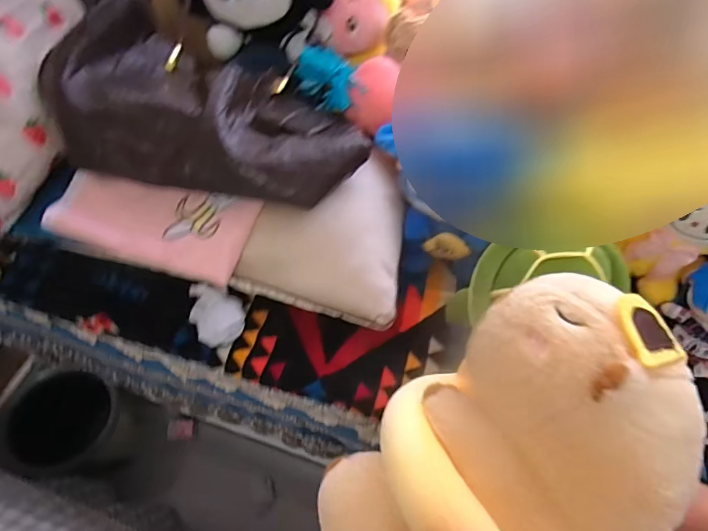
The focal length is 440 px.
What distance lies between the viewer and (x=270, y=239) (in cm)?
56.8

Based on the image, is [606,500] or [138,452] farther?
[138,452]

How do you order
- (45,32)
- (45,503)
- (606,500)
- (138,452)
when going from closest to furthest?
(606,500)
(45,32)
(45,503)
(138,452)

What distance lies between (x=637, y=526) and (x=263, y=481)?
1.07 meters

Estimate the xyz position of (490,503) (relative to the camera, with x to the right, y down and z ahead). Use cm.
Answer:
(8.4, 14.6, 25.6)

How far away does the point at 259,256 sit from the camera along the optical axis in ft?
1.88

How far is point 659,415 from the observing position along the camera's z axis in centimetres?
23.1

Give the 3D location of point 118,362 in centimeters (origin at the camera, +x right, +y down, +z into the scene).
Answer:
(-38.7, 16.1, 72.2)

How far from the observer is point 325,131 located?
1.902 feet

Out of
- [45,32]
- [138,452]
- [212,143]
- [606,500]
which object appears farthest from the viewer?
[138,452]

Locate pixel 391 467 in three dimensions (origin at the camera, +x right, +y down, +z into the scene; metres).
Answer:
(0.025, 0.137, 0.286)

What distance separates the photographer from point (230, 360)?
57.3 cm

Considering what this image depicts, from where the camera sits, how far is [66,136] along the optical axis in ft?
1.83

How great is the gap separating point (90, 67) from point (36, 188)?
16.4cm

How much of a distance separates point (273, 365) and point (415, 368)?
0.18 metres

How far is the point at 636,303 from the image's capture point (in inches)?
10.46

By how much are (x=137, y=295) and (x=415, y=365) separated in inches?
15.63

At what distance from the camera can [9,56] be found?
54.7cm

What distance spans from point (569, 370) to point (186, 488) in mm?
1215

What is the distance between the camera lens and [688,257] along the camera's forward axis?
552 mm

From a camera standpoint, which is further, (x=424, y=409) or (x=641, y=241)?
(x=641, y=241)

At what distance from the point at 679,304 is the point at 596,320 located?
41.8cm

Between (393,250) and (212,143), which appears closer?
(212,143)
